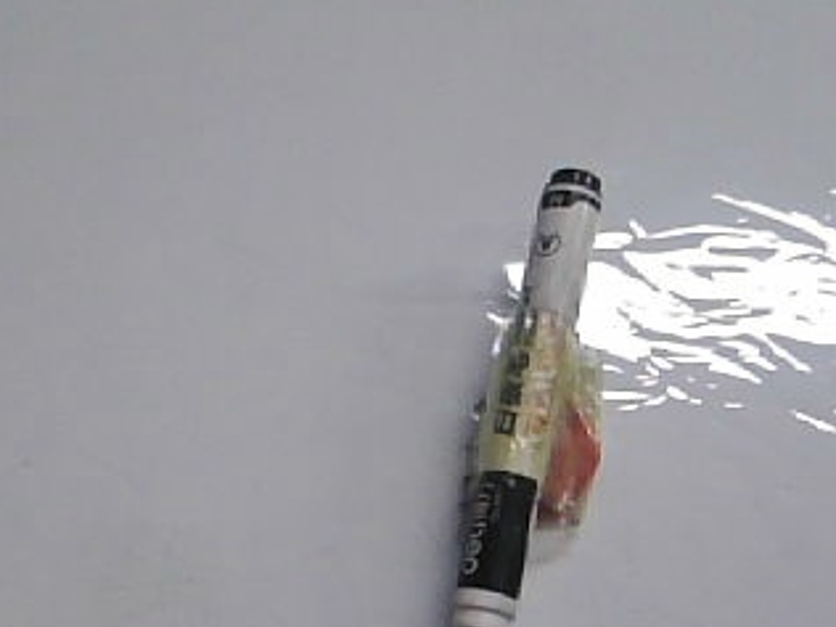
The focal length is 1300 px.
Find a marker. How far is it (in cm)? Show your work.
Pixel: (522, 400)
Endpoints: (478, 439), (548, 454)
Size in the image = sqrt((548 - 478)^2 + (454 - 439)^2) = 72 px
Actual size ≈ 1.6 cm
Distance from the camera = focal length * actual size / size in the image = 1300 * 1.6 / 72 = 28.9 cm
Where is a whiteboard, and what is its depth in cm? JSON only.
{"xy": [17, 273], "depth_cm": 34.0}
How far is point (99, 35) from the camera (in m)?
0.37
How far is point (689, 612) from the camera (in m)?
0.31
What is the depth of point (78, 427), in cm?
32.5
